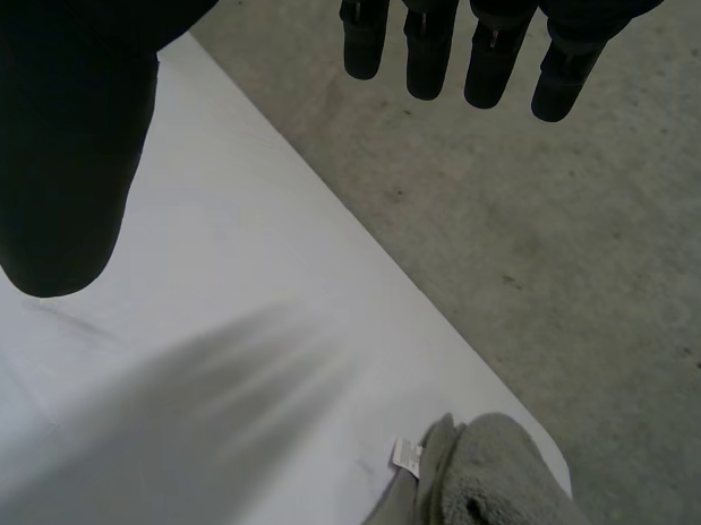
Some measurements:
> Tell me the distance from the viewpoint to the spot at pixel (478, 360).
25.6in
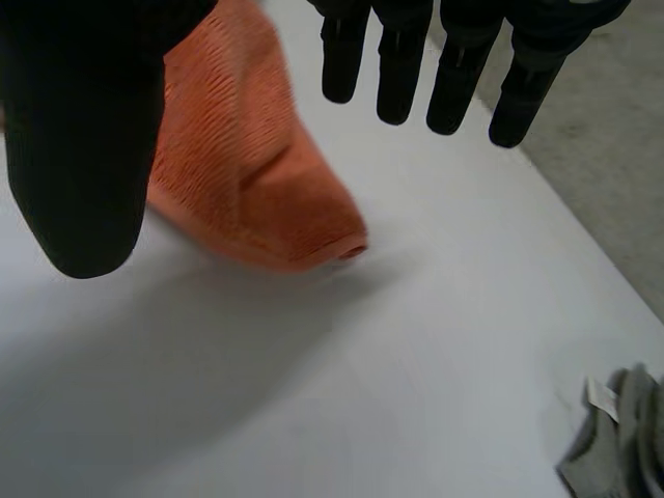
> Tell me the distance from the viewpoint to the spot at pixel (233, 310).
7.2in
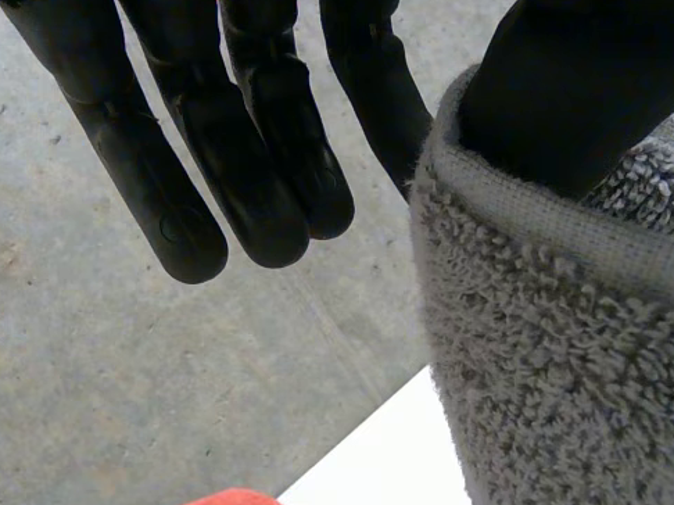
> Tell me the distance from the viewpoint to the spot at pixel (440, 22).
31.2in
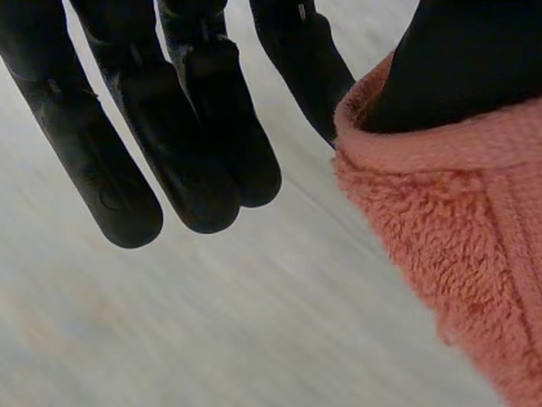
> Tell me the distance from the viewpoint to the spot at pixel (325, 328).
20.8in
